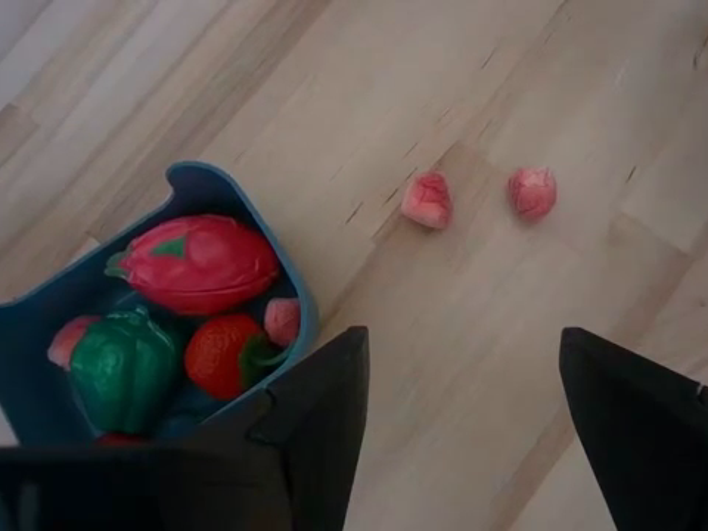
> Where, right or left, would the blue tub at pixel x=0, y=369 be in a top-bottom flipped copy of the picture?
left
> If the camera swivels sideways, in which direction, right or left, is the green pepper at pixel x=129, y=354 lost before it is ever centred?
right
